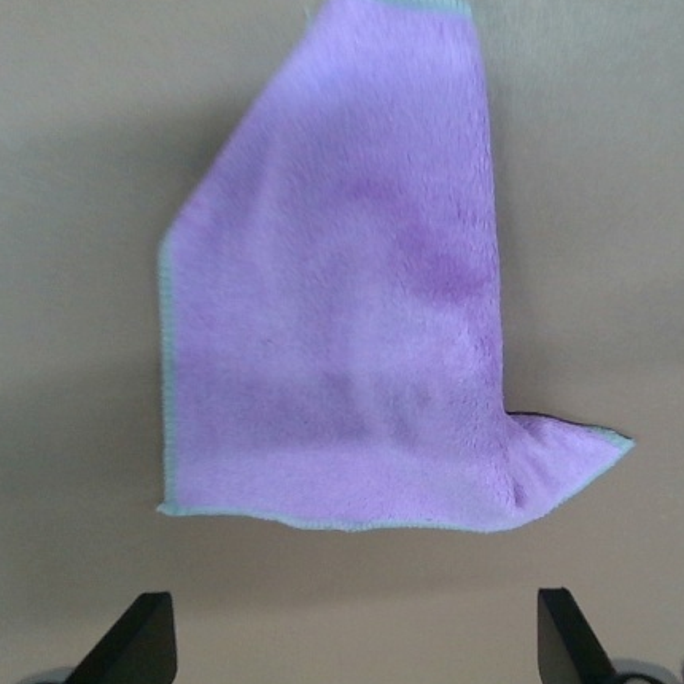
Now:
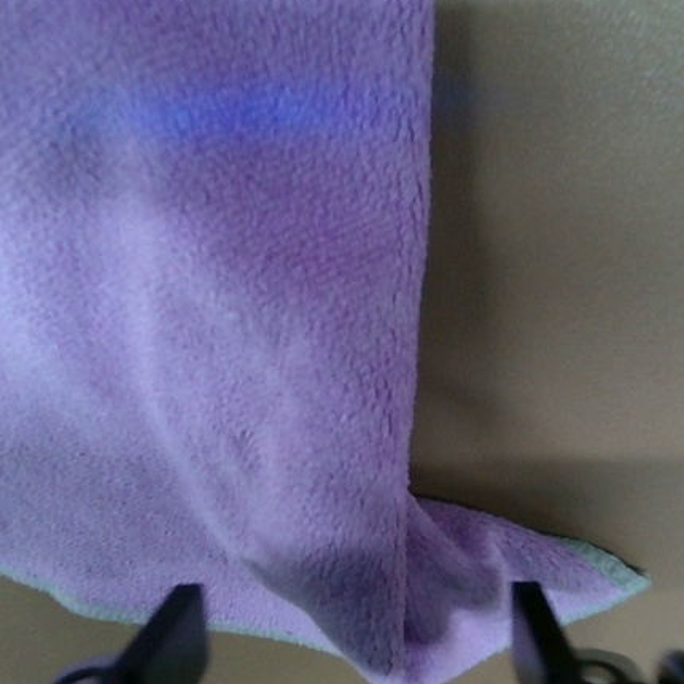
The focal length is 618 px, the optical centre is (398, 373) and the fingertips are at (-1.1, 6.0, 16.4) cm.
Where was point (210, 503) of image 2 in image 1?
[391, 432]
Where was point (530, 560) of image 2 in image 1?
[569, 438]
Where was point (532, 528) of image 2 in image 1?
[568, 421]
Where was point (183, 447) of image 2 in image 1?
[381, 399]
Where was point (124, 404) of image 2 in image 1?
[339, 384]
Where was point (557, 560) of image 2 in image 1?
[583, 436]
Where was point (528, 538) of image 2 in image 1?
[566, 426]
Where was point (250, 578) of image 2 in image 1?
[405, 484]
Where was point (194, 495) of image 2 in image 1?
[379, 430]
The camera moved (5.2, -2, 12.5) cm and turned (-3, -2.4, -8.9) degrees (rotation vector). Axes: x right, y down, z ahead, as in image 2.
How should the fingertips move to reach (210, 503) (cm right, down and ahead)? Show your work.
In image 1: (391, 432)
Lens distortion: small
Corrected for the turn = (391, 432) rotated by (3, 2.4, 8.9) degrees = (410, 400)
Disparity in x = 410 − 210 = 200 px
Pixels from centre = 410 − 398 = 12 px
Depth = (focal length × move right − pixels from centre × move ahead) ÷ disparity = (618 × 5.2 − 12 × 12.5) ÷ 200 = (3213.6 − 150) ÷ 200 = 3063.6 ÷ 200 = 15.3 cm
Right of the camera = (x − centre x) × depth ÷ focal length = (210 − 398) × 15.3 ÷ 618 = -4.7 cm
Down from the camera = (y − centre y) × depth ÷ focal length = (503 − 373) × 15.3 ÷ 618 = 3.2 cm
From the fingertips = (right, down, depth) − fingertips = (-4.7, 3.2, 15.3) − (-1.1, 6.0, 16.4) = (-3.6, -2.8, -1.1) cm
If I closed now, would that point be between the fingertips? no
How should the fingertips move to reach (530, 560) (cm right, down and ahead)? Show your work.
In image 1: (569, 438)
Lens distortion: small
Corrected for the turn = (569, 438) rotated by (3, 2.4, 8.9) degrees = (586, 434)
Disparity in y = 434 − 560 = -126 px
Pixels from centre = 434 − 373 = 61 px
Depth = (focal length × move down − pixels from centre × move ahead) ÷ disparity = (618 × (-2) − 61 × 12.5) ÷ (-126) = (-1236 − 762.5) ÷ (-126) = -1998.5 ÷ (-126) = 15.9 cm
Right of the camera = (x − centre x) × depth ÷ focal length = (530 − 398) × 15.9 ÷ 618 = 3.4 cm
Down from the camera = (y − centre y) × depth ÷ focal length = (560 − 373) × 15.9 ÷ 618 = 4.8 cm
From the fingertips = (right, down, depth) − fingertips = (3.4, 4.8, 15.9) − (-1.1, 6.0, 16.4) = (4.5, -1.2, -0.5) cm
If I closed now, would that point be between the fingertips? maybe
